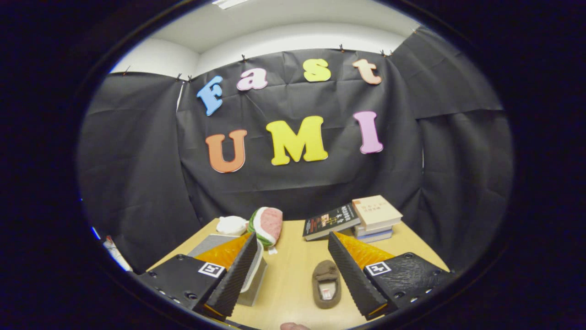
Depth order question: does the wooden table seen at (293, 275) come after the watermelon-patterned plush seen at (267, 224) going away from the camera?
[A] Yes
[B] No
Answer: B
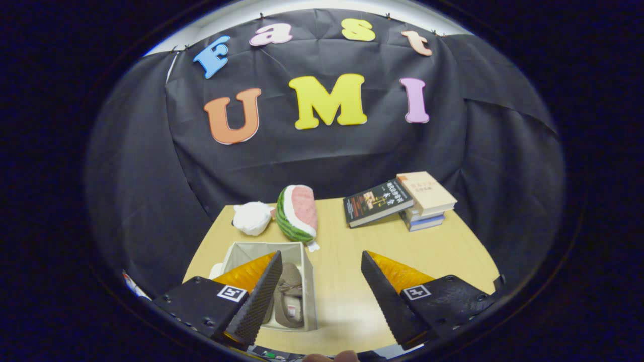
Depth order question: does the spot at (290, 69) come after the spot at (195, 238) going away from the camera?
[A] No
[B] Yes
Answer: A
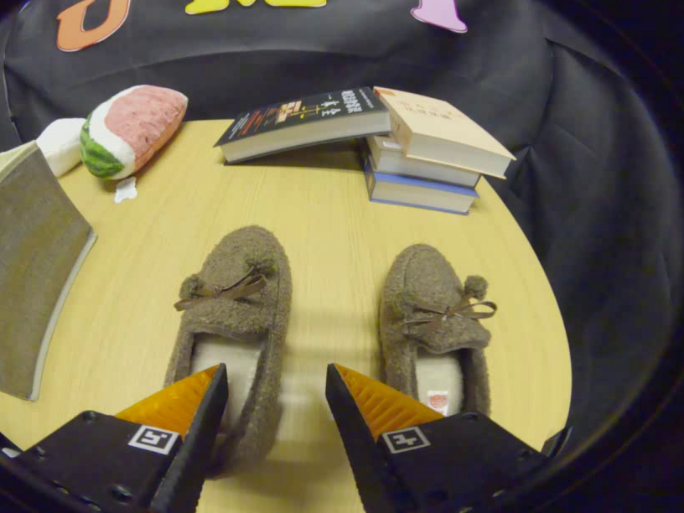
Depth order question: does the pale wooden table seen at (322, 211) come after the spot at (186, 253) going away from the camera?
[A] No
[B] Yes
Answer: B
